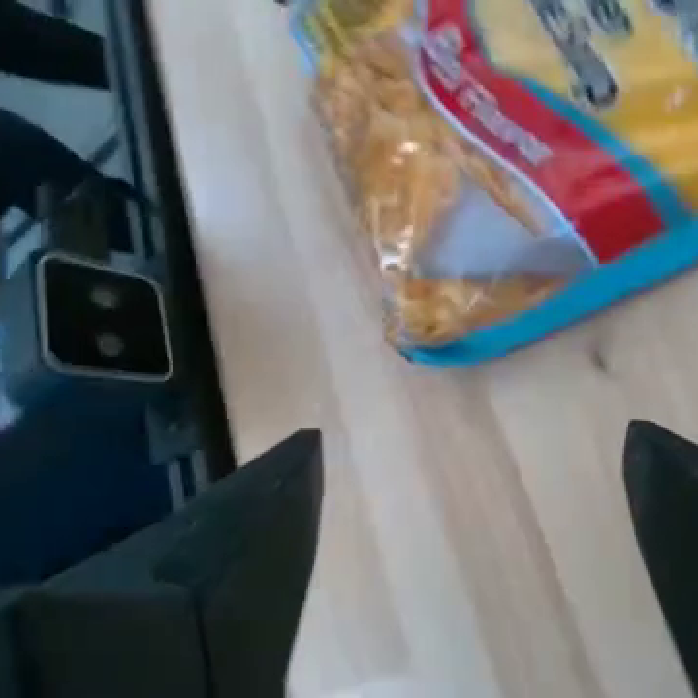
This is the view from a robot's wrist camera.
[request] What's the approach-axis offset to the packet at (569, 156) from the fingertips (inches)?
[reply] 1.6 inches
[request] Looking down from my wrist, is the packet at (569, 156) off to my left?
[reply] no
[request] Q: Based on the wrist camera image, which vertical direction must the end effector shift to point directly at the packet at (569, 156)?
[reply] up
